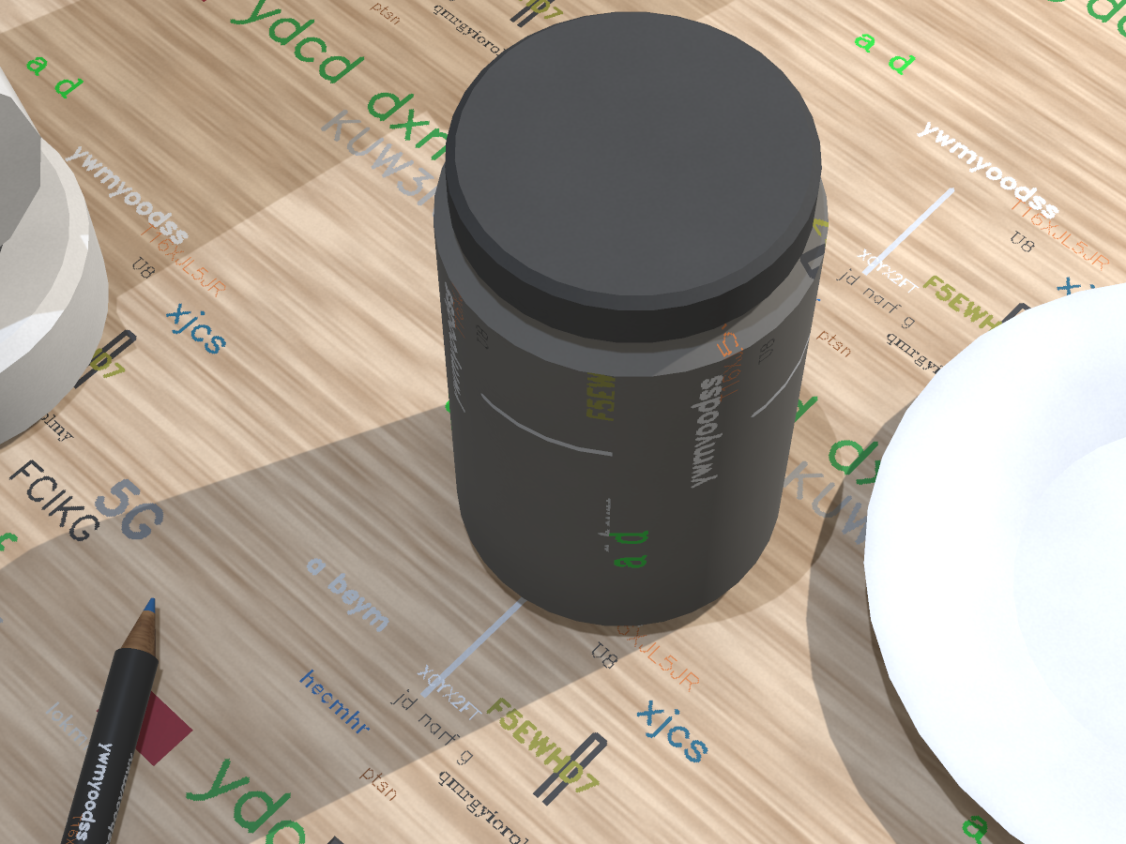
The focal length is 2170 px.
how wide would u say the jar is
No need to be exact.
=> 3 inches.
